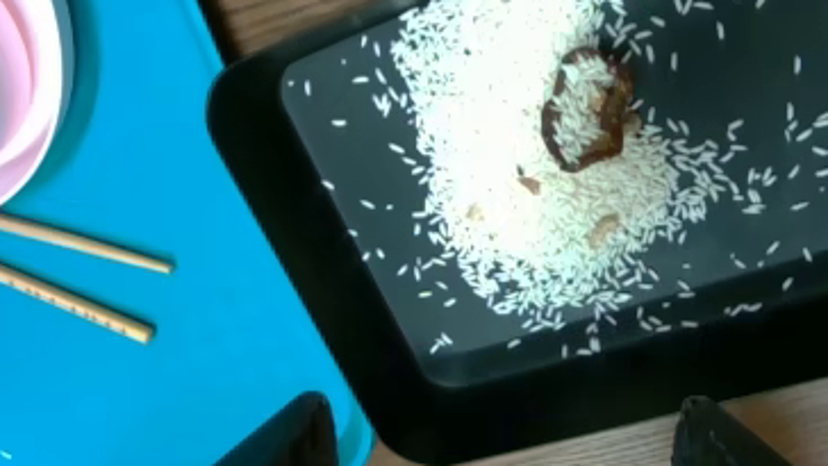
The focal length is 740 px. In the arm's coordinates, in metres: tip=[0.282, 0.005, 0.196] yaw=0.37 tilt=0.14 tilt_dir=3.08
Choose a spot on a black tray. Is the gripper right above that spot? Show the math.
Black tray: pixel (469, 398)
Going straight down, the gripper lands at: (570, 80)
Gap right in the image: about -0.039 m
Gap up in the image: about -0.154 m
Image right, in the arm's axes = (cos(yaw), sin(yaw)) = (cos(0.37), sin(0.37)) = (0.932, 0.362)
Image up, in the arm's axes = (-sin(yaw), cos(yaw)) = (-0.362, 0.932)
Move = gap right * image right + gap up * image up = -0.039 * (0.932, 0.362) + (-0.154) * (-0.362, 0.932) = (0.019, -0.158) m
Target = tip + move = (0.282, 0.005) + (0.019, -0.158) = (0.301, -0.153) m
Distance to move = sqrt(0.019^2 + (-0.158)^2) = 0.159 m
Lined up (within 0.02 m)? 0.159 >= 0.02, so no
